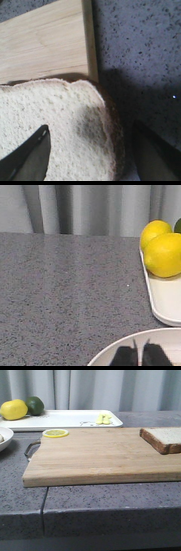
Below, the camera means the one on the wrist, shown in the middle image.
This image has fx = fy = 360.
Point (x=36, y=216) appears at a camera distance of 0.74 meters.
The segment joining point (x=36, y=216) and point (x=176, y=319) has a length of 0.42 meters.
From where the picture was taken, point (x=141, y=215) is about 0.70 meters away.
From where the picture was taken, point (x=105, y=321) is about 0.44 meters away.
Of point (x=64, y=270) and point (x=176, y=319), the one sitting further away is point (x=64, y=270).
The camera's distance to point (x=82, y=261) comes out to 0.60 meters.
